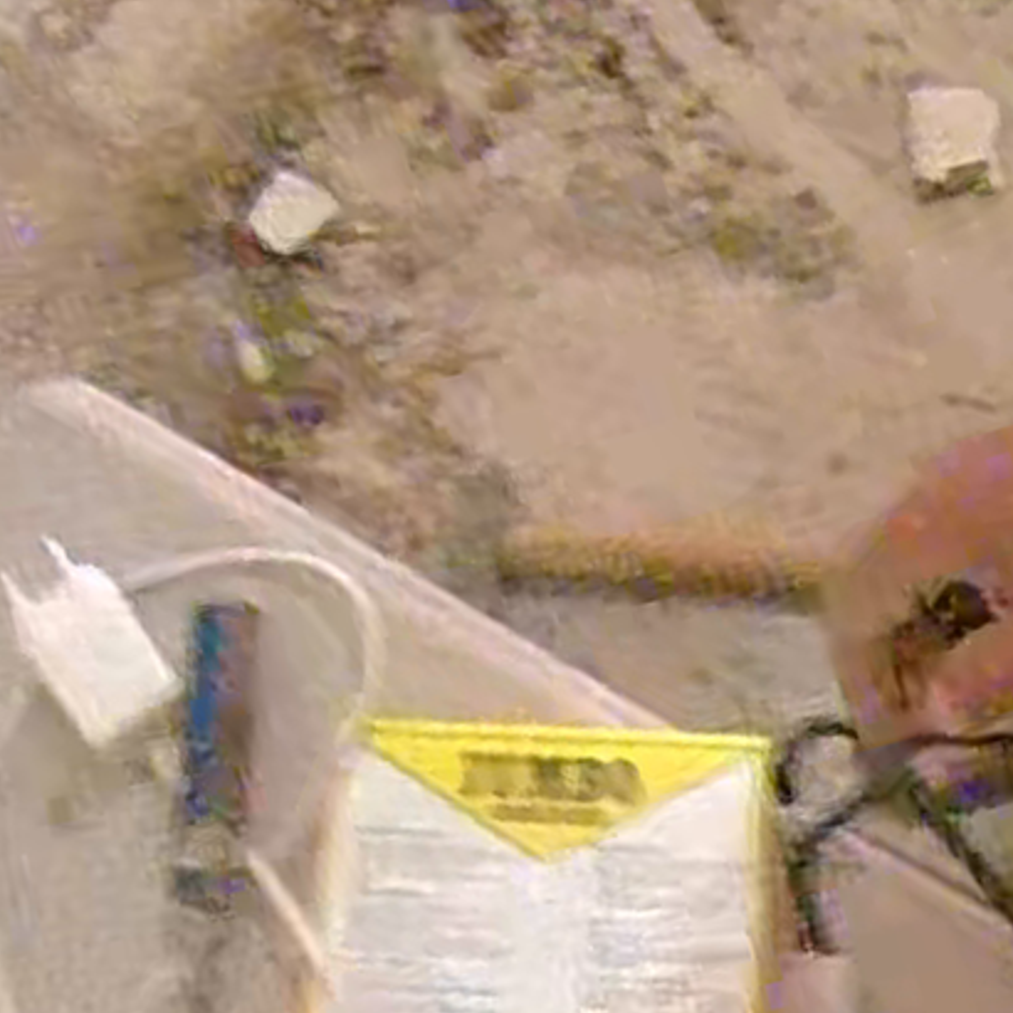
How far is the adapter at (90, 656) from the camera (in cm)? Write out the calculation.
Edges: (41, 539), (168, 708)
Actual size: about 6.8 cm
Apparent size = sqrt((168 - 41)^2 + (708 - 539)^2) = 211 px
Focal length: about 1880 px
Distance = focal length * actual size / apparent size = 1880 * 6.8 / 211 = 60.6 cm
